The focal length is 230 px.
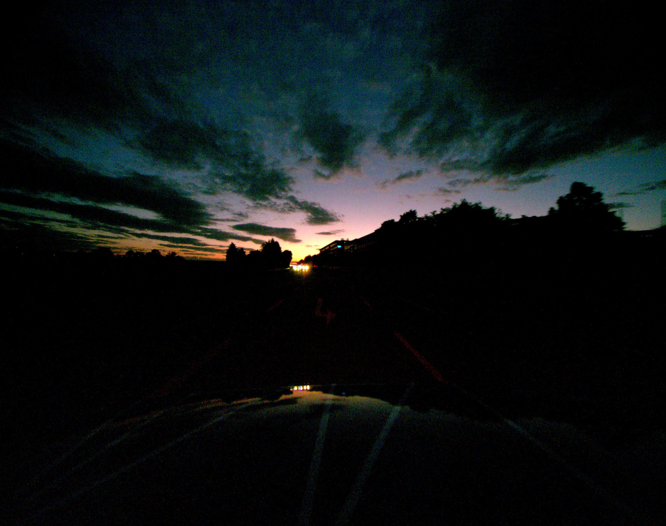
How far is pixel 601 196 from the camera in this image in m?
30.3

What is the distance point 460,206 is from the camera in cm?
3224

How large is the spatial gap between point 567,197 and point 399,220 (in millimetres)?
25176

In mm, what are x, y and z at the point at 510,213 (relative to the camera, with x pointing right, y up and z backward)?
(19164, 5694, -25460)

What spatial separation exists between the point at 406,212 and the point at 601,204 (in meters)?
27.0

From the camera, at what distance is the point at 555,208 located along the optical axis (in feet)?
106

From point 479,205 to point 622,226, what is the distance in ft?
47.5

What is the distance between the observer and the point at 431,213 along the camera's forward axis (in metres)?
41.1

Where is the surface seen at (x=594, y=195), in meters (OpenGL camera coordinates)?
(32.58, 8.82, -29.27)

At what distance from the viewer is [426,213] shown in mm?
42547

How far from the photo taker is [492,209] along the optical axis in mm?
27066

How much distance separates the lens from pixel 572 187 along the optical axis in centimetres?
3159

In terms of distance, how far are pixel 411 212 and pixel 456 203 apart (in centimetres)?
1615

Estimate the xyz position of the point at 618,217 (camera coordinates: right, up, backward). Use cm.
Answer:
(3541, 598, -2910)

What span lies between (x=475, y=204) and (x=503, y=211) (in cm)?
408

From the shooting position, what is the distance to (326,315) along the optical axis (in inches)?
306

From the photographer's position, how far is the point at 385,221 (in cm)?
5614
